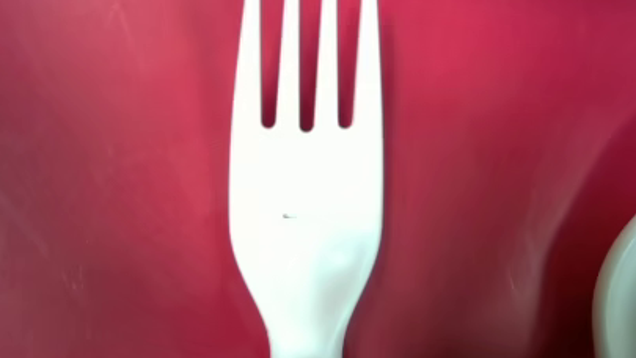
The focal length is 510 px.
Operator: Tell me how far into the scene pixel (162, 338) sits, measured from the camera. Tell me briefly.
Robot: The depth of pixel (162, 338) is 0.090 m.
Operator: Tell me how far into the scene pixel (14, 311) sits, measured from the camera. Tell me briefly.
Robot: The depth of pixel (14, 311) is 0.086 m.
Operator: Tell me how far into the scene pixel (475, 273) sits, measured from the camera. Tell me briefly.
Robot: The depth of pixel (475, 273) is 0.096 m.
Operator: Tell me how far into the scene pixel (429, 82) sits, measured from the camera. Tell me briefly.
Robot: The depth of pixel (429, 82) is 0.090 m.
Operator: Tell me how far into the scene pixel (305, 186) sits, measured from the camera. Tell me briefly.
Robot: The depth of pixel (305, 186) is 0.088 m.
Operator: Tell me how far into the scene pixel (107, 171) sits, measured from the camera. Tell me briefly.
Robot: The depth of pixel (107, 171) is 0.085 m.
